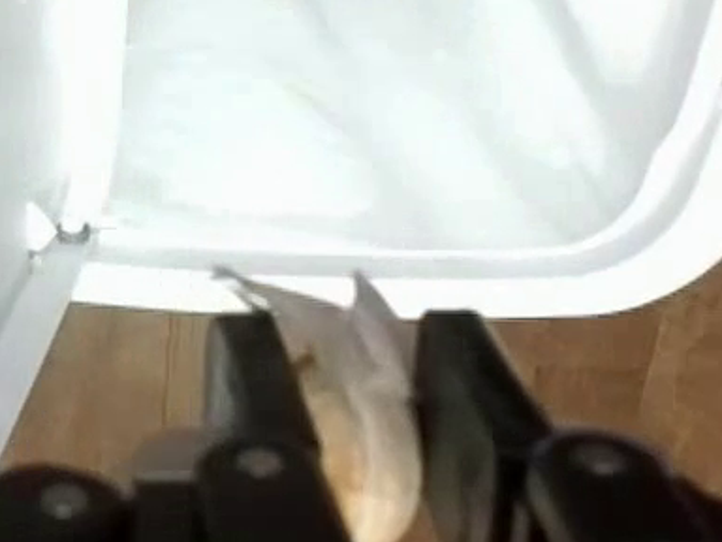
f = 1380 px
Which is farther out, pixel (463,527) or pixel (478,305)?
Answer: pixel (478,305)
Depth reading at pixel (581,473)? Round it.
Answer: 13cm
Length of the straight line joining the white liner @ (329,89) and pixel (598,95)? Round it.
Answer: 13cm
